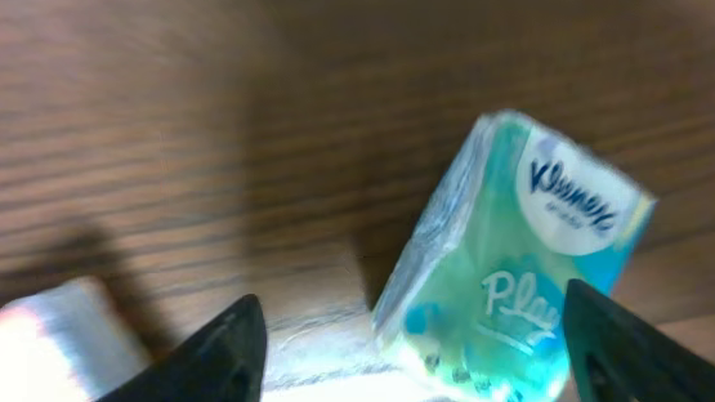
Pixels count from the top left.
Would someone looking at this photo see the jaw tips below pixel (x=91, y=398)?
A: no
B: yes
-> A
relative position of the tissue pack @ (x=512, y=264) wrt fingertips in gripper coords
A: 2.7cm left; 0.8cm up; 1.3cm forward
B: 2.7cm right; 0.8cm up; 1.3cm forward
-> B
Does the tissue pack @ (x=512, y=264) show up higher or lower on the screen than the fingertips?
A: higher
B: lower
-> A
